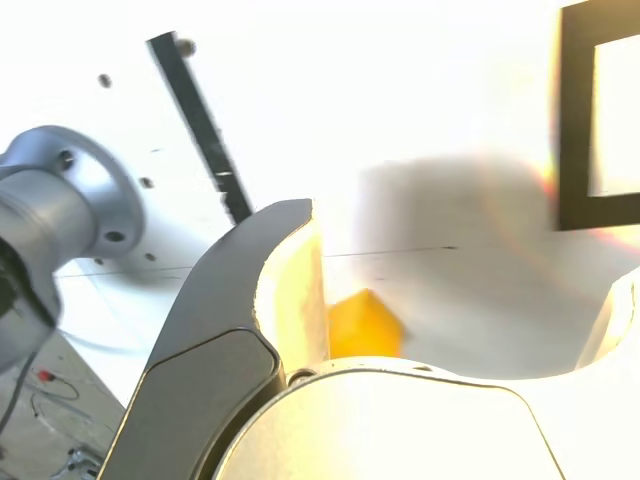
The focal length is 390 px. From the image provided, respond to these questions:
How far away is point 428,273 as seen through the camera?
0.24m

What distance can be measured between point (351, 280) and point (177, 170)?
0.14 meters

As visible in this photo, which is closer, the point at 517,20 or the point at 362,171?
the point at 517,20

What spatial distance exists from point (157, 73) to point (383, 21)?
129 millimetres

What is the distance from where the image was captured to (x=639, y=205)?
0.19 metres

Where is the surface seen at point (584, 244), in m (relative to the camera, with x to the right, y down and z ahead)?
(0.142, 0.002, 0.206)

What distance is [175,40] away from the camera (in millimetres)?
206

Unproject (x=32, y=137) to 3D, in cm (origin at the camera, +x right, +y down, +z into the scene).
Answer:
(-19.1, -6.9, 25.9)

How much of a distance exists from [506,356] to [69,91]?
0.34 metres

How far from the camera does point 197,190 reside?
0.851ft

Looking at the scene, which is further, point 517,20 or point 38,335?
point 38,335

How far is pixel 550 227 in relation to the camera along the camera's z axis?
0.675ft

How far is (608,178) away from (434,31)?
108 millimetres

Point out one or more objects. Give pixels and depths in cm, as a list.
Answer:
- yellow cube (365, 325): 25.2 cm

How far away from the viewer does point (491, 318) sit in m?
0.25

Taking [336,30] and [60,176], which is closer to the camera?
[336,30]

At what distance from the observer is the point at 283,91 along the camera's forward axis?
206 mm

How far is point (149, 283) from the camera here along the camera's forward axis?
331 millimetres
